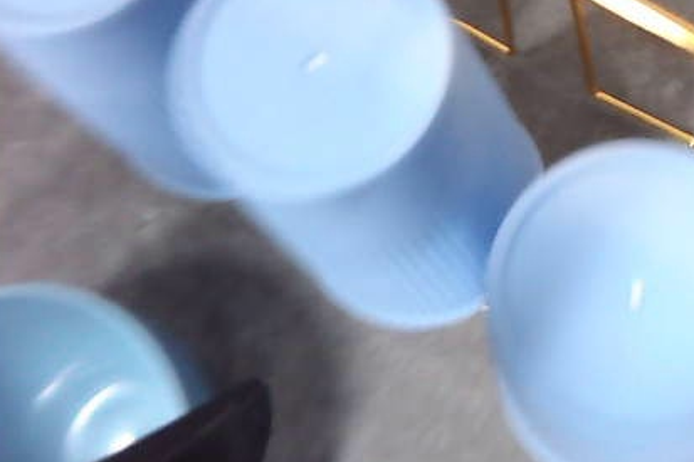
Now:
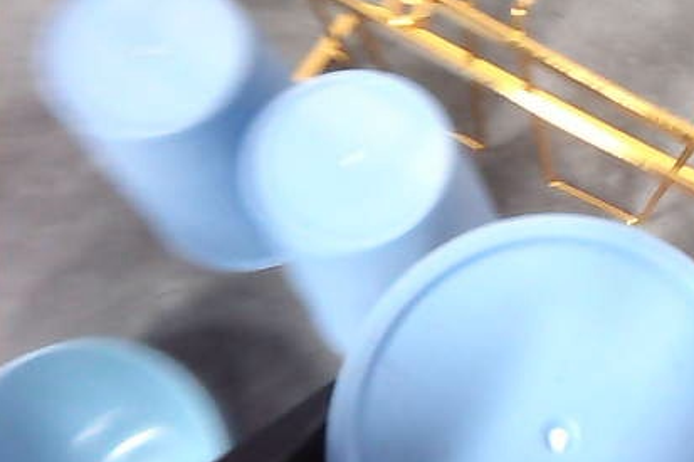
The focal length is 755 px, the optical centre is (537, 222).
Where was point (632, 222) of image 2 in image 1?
[691, 145]
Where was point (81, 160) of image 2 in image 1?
hidden
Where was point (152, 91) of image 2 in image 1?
out of view
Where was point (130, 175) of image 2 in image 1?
[42, 85]
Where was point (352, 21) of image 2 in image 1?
out of view
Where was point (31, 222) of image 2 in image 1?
out of view
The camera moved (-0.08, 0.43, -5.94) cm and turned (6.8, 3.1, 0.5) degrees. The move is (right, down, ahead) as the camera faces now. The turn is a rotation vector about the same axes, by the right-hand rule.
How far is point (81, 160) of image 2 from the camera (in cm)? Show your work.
Same point in image 1: hidden, so can't triangulate
Estimated depth ≈ 37.0 cm
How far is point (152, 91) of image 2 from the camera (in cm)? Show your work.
Same point in image 1: out of view, so can't triangulate
Estimated depth ≈ 21.6 cm
